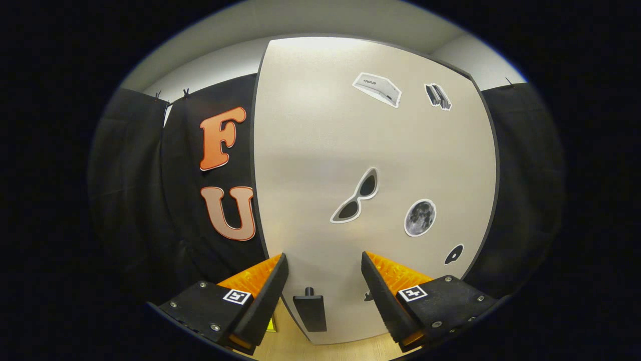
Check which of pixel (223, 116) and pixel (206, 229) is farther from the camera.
pixel (206, 229)
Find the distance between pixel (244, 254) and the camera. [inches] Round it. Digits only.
25
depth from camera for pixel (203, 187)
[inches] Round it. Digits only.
23
